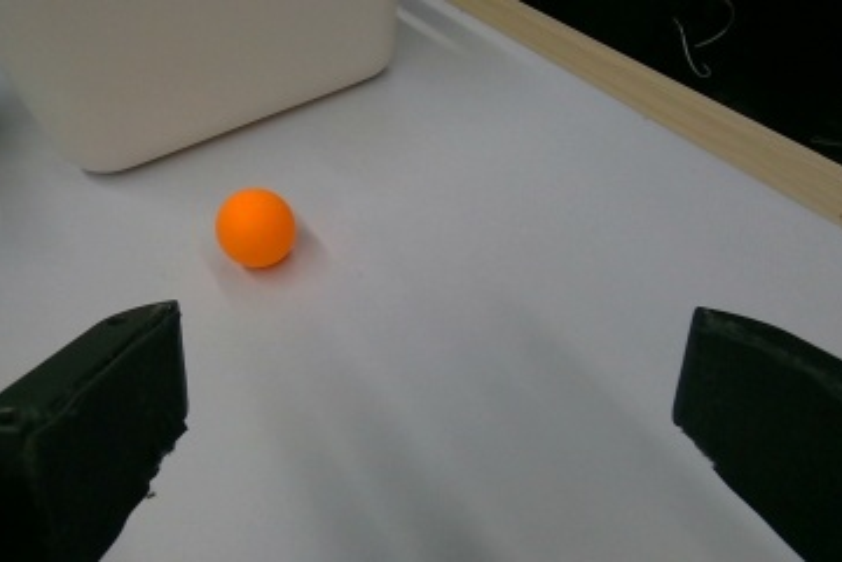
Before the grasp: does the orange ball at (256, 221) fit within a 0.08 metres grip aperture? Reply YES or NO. YES
